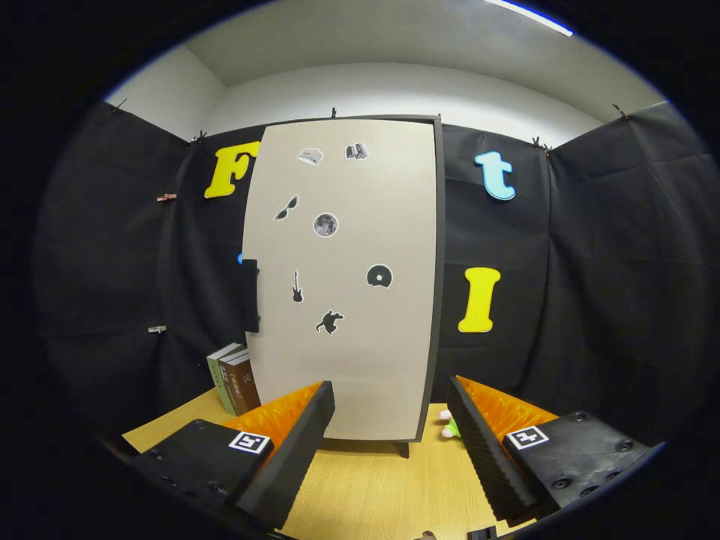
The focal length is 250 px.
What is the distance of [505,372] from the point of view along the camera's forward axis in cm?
94.8

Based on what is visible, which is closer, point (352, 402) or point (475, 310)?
point (352, 402)

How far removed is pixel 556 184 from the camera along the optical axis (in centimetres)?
90.0

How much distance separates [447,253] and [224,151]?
1.25 meters

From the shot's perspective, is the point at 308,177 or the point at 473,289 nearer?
the point at 308,177

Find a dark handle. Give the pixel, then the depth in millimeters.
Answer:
(249, 295), 408 millimeters

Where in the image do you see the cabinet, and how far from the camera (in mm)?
[346, 277], 412 mm

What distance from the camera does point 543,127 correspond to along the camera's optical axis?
3.091 ft

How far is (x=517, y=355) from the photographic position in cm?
94.5

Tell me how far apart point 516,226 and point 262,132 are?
4.402 ft

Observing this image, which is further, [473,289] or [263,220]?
[473,289]

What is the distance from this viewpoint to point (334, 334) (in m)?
0.41

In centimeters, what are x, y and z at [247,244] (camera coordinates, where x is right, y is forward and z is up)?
(-20.5, 41.4, 5.5)

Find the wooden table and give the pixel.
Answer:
(369, 487)

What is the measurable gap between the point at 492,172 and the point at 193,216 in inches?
58.90

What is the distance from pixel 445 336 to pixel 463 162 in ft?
3.04

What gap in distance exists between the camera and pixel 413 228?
41.2 centimetres

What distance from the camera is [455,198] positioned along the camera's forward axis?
3.232 ft

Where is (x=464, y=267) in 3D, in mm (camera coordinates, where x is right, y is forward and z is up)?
(442, 978, 16)

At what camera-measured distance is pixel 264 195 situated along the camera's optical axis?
1.355ft

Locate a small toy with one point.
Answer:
(451,428)
